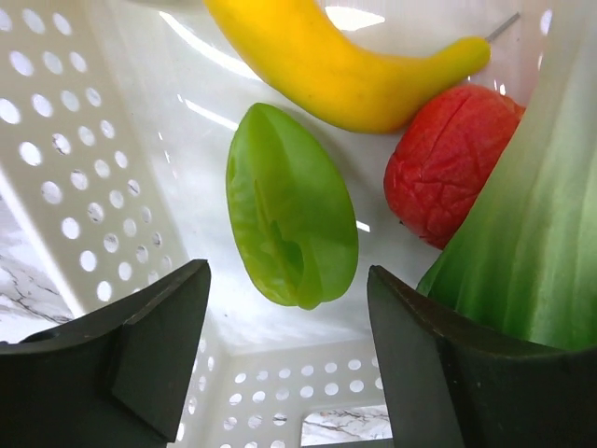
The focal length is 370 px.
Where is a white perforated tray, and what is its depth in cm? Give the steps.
Location: (125, 97)
Endpoints: (20, 224), (397, 224)
Apparent span = 397 − 20 = 377 px
True span ≈ 17.0 cm
Distance = focal length × true span / apparent span = 370 × 17.0 / 377 = 16.7 cm
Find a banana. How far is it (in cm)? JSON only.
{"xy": [364, 91], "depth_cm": 13.7}
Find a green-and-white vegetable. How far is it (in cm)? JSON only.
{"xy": [517, 270], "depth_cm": 8.7}
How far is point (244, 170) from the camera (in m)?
0.15
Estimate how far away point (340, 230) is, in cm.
16.8
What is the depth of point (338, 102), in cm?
13.7
